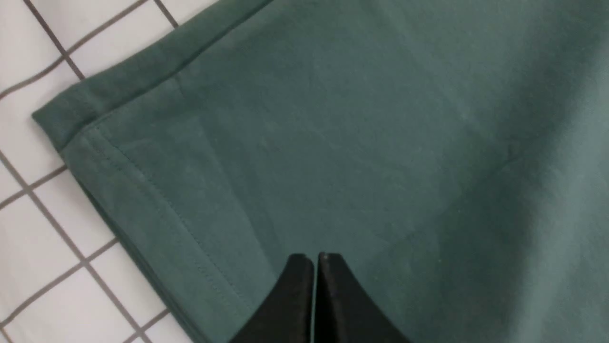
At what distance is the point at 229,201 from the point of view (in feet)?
0.652

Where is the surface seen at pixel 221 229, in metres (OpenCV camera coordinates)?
(-0.040, 0.024, 0.198)

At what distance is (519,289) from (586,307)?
0.128 feet

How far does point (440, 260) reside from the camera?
20.6 centimetres

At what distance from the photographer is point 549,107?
20.9cm

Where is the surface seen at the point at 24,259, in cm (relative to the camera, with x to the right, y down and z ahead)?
(-12.5, 3.7, 19.0)

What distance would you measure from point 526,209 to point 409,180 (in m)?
0.059

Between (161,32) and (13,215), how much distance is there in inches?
4.11

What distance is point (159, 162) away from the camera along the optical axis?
196 millimetres

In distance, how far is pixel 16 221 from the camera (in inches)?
7.49

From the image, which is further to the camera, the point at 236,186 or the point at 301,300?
the point at 236,186

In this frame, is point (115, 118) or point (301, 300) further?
point (115, 118)

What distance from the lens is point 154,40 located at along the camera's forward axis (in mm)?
198

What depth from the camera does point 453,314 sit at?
0.680ft

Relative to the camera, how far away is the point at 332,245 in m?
0.203

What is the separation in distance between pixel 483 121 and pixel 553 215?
56 mm

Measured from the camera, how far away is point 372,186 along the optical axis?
0.201m

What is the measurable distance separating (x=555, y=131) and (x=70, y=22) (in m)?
0.233

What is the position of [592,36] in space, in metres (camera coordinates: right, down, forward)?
(0.138, -0.068, 0.208)

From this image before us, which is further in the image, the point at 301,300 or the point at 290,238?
the point at 290,238

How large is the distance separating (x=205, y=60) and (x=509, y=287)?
0.179 metres
